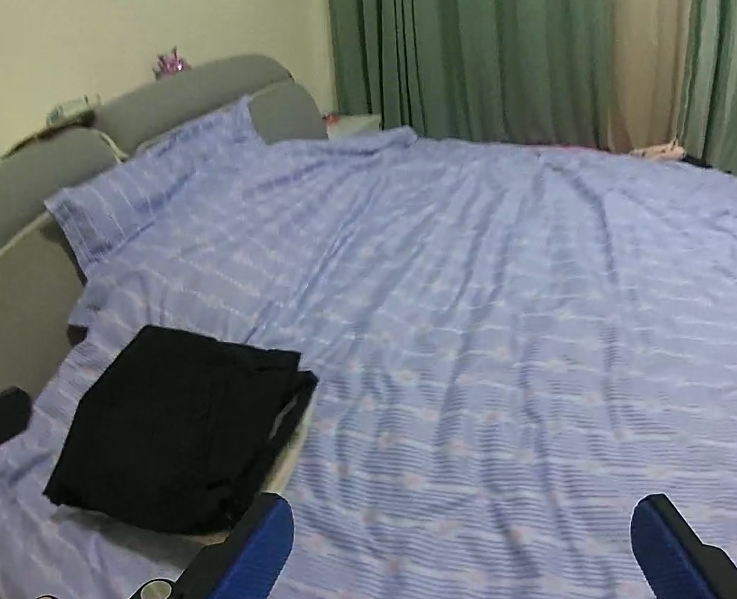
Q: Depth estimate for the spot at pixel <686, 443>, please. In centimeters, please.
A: The depth is 43.2 cm.
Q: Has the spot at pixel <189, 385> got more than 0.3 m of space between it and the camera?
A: Yes
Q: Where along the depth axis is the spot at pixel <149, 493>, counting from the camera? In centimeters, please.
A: I'd say 42.7 cm.
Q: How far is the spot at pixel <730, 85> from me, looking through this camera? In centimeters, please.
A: Estimated at 149.4 cm.
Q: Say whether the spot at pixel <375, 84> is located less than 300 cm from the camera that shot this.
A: Yes
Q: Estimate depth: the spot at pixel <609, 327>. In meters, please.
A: Roughly 0.615 m from the viewpoint.
